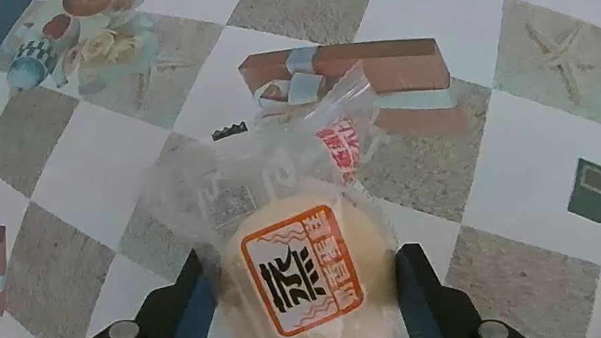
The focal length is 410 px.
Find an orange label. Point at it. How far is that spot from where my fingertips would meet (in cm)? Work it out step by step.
Where the fingertips would meet: at (303, 254), depth ≈ 13.1 cm
Orange label: at (299, 262), depth ≈ 9.8 cm
Ahead = object depth − fingertip depth = 9.8 − 13.1 = -3.3 cm
Right of the fingertips ≈ -0.1 cm
Down from the fingertips ≈ -0.6 cm
Total distance = √(ahead² + right² + down²) = √((-3.3)² + (-0.1)² + (-0.6)²) = 3.4 cm
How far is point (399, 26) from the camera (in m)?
0.189
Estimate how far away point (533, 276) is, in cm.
13.7
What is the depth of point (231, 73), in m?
0.193
